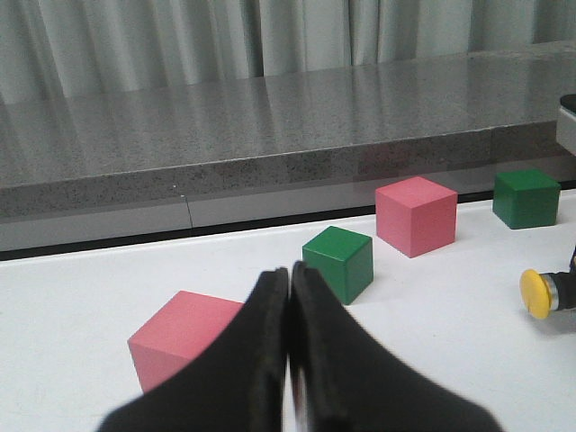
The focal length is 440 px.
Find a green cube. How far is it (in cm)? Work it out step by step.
Position in the image: (340, 252)
Endpoints: (322, 232), (369, 283)
Apparent size = sqrt((369 - 322)^2 + (283 - 232)^2) = 69 px
True size ≈ 6.6 cm
Distance = focal length * true size / apparent size = 440 * 6.6 / 69 = 42.1 cm
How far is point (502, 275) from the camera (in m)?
0.427
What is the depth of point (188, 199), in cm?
54.1
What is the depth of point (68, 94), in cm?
104.6
